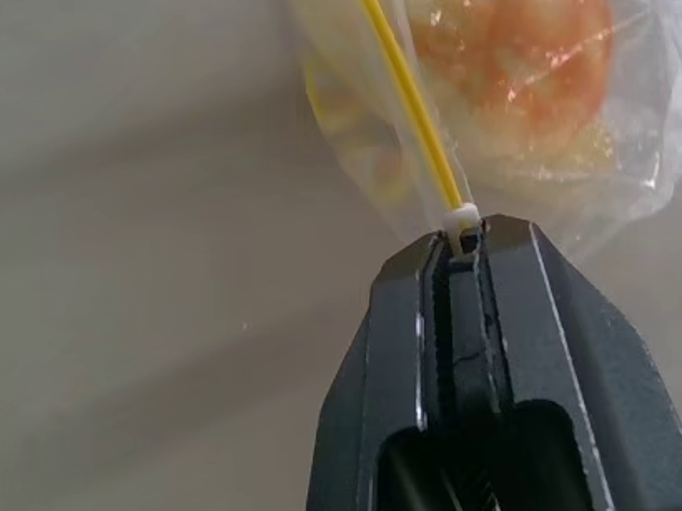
### Note to self: check how much farther the spot at pixel (617,37) is from the camera than the spot at pixel (426,34).
2.4 cm.

### Please identify which of the spot at pixel (426,22) and the spot at pixel (624,358) is nearest the camera.
The spot at pixel (624,358).

### Is the spot at pixel (45,411) nearer the camera than the spot at pixel (609,12), or is it the reverse?
The spot at pixel (45,411).

### For the log: distance between the spot at pixel (617,37) and the spot at pixel (609,12)?
0.8 cm.

### If I drew a straight line from the spot at pixel (45,411) to the spot at pixel (426,22), how long would it be?
9.3 cm.

### Say how far the spot at pixel (207,102) is from the spot at pixel (426,34).
4.9 cm.

